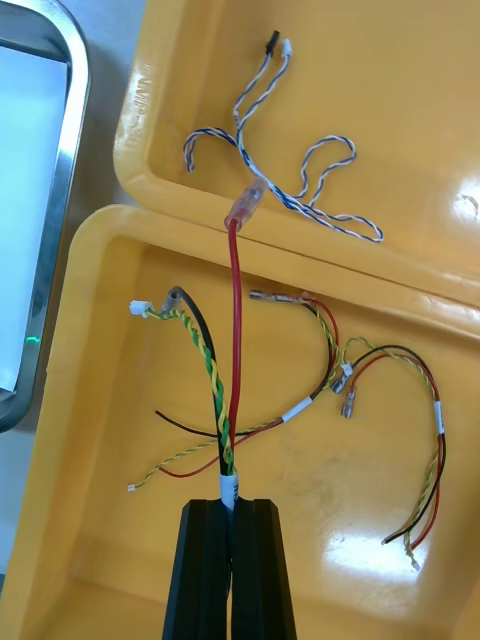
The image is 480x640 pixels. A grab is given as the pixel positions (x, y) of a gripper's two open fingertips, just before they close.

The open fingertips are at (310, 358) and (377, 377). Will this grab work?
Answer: Yes

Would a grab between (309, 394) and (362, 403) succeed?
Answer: No

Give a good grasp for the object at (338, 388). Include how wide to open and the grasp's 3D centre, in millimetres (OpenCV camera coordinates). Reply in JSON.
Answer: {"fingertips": [[315, 365], [369, 375]], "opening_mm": 37, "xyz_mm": [74, 34, 262]}

